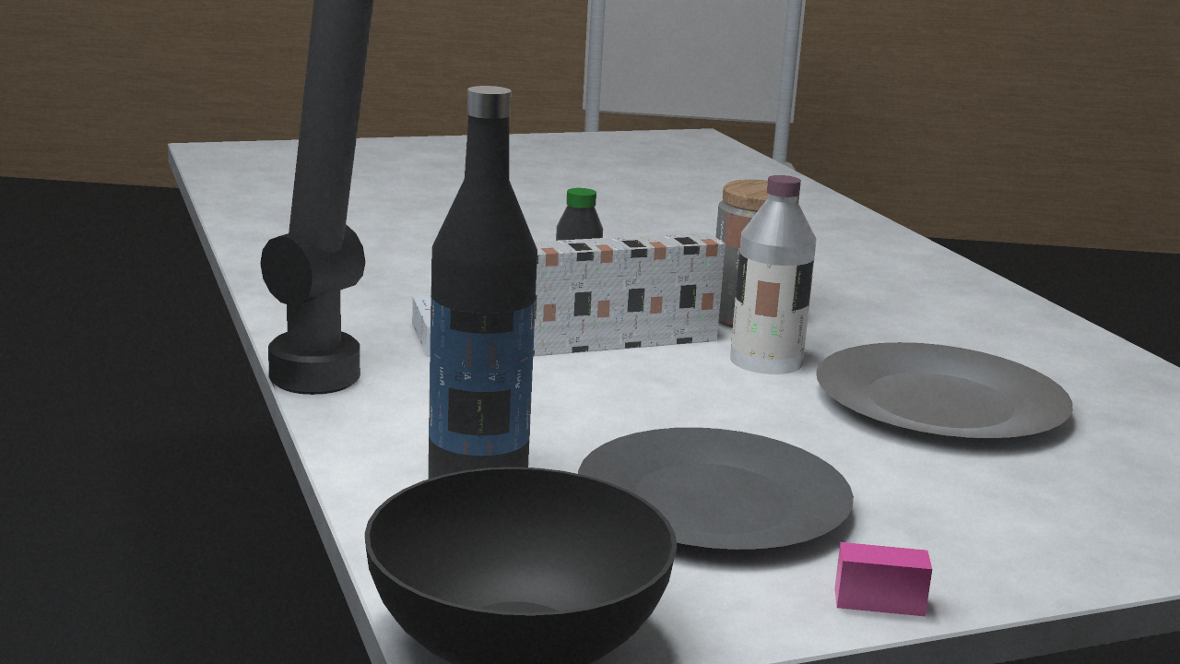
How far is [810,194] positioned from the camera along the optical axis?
2019 millimetres

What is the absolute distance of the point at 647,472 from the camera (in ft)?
3.739

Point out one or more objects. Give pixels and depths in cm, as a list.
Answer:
- bottle [482, 307]: 103.0 cm
- box [627, 292]: 138.8 cm

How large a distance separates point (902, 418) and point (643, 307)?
0.274 metres

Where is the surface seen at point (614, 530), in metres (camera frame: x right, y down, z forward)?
(0.016, 0.130, 0.957)

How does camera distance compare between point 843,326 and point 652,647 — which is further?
point 843,326

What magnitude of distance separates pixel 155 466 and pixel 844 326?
146.2 centimetres

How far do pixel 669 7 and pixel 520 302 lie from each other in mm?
1918

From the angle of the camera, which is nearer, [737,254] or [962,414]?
[962,414]

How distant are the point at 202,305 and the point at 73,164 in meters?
1.199

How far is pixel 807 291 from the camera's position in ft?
4.439

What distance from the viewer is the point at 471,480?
96.8cm

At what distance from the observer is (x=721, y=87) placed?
9.496ft

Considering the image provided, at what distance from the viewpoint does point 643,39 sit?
2.871 meters

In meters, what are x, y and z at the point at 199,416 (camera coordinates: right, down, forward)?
(-0.730, 0.158, 2.740)

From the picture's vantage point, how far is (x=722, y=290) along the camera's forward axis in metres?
1.473

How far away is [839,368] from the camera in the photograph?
1352mm

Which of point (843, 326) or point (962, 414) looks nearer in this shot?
point (962, 414)
